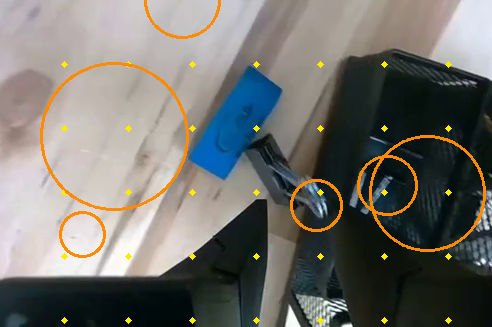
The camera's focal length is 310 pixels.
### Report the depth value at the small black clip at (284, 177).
13.8 cm

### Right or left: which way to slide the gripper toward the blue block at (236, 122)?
left

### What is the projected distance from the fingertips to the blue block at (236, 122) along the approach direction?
3.5 cm

